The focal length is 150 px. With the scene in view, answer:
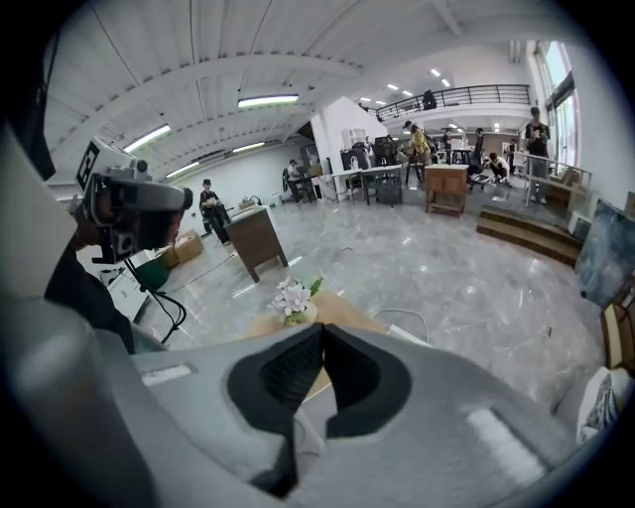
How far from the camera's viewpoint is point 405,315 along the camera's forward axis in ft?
3.10

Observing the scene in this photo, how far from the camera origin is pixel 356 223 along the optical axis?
2535 mm

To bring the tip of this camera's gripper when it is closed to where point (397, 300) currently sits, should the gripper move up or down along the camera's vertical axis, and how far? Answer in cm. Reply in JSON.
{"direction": "down", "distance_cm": 34.4}

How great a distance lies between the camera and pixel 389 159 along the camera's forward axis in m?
3.29

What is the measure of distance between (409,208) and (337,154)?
2627mm

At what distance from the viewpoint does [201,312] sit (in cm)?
146.3

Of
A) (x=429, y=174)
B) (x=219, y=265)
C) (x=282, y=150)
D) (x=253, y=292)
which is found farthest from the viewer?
(x=282, y=150)

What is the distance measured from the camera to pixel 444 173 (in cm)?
169.0

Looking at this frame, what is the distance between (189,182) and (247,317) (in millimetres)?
6318

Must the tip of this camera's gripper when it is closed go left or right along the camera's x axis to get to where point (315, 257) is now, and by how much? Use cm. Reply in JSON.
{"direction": "left", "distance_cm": 7.8}

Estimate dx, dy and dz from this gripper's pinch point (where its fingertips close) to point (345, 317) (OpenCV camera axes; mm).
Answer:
(104, 219, 465)

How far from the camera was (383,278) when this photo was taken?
51.64 inches

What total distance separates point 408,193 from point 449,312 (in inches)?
105.27

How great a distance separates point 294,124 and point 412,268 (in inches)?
218.82

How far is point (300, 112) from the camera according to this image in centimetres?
326.6

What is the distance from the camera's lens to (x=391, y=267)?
140.7cm

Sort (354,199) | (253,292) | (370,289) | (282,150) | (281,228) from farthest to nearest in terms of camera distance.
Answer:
(282,150)
(354,199)
(281,228)
(253,292)
(370,289)

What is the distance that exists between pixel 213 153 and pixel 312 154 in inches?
142.41

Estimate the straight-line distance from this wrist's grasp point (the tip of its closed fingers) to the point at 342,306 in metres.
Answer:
0.56

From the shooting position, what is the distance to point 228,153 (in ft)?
15.19

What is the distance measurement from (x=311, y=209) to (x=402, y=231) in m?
2.76

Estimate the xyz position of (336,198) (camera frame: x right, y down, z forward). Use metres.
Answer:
(0.451, -1.504, 4.299)

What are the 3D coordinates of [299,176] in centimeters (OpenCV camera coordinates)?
(-82.2, -269.5, 513.9)

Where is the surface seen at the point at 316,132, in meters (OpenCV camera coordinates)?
(-0.175, -3.655, 3.980)

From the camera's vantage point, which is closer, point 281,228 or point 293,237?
point 293,237

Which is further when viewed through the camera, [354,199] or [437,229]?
[354,199]

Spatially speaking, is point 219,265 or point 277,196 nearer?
point 219,265
